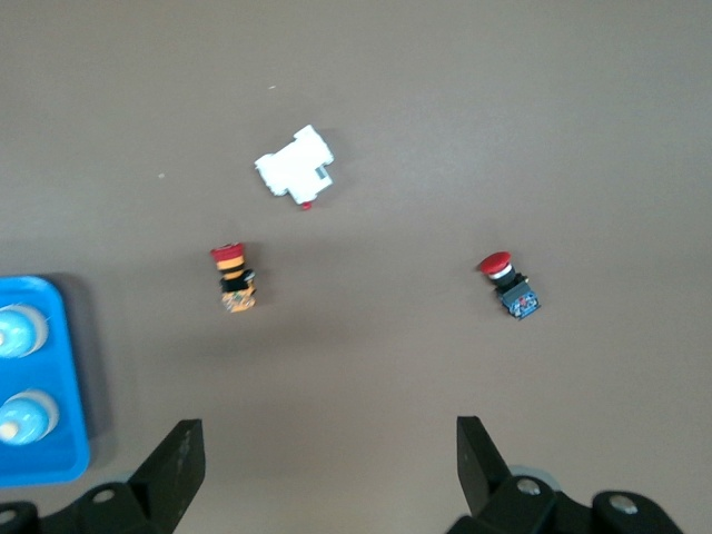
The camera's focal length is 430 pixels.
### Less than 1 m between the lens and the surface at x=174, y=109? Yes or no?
yes

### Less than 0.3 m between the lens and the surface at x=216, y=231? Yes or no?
no

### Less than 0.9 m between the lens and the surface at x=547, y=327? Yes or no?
yes

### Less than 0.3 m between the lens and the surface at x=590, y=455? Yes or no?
no

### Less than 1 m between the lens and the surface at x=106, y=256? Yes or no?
yes

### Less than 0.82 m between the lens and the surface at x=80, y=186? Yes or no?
yes

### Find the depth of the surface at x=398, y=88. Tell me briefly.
0.493 m from the camera.

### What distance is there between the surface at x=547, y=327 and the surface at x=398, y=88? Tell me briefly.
About 0.343 m.

